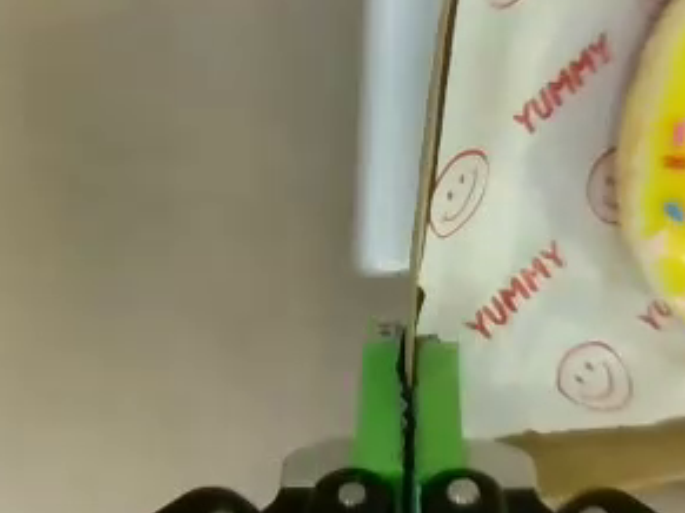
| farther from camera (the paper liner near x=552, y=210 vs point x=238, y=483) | point x=238, y=483 |
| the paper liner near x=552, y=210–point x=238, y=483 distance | 16.9 cm |
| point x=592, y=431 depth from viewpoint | 22.3 cm |
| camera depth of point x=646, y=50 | 18.7 cm |
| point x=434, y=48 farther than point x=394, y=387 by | 6.3 cm |
